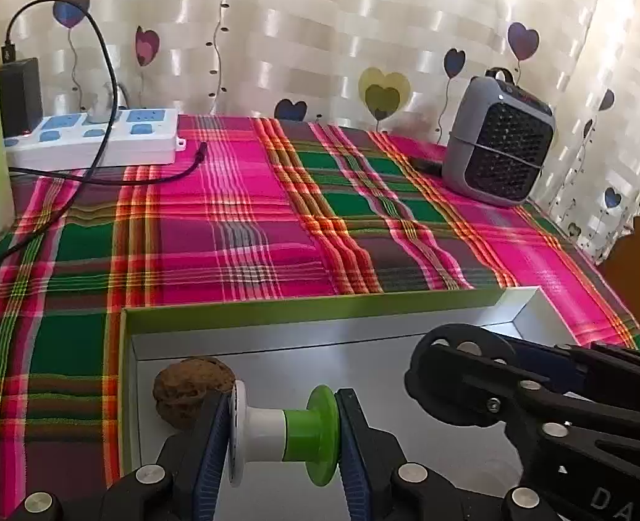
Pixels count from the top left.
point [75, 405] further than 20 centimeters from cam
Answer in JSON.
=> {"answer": false}
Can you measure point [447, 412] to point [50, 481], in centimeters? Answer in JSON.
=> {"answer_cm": 15.6}
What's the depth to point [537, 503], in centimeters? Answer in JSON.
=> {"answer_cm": 6.0}
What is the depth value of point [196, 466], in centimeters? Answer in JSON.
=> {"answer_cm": 7.4}
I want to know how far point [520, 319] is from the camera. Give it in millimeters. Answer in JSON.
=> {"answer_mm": 235}
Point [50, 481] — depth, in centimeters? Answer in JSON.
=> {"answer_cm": 10.0}
